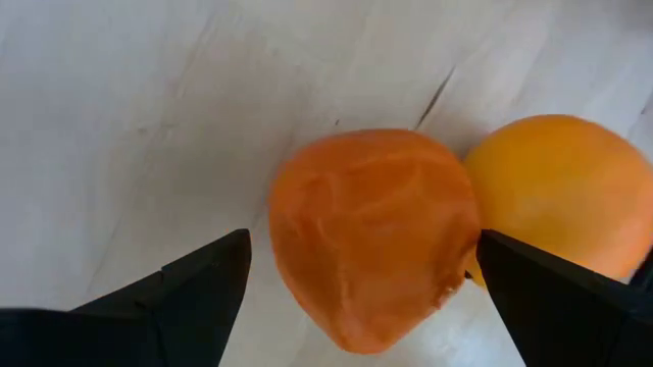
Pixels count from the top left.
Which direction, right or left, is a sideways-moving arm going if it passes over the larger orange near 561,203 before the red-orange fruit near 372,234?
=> Left
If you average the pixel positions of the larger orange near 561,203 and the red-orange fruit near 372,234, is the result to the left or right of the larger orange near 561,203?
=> Left
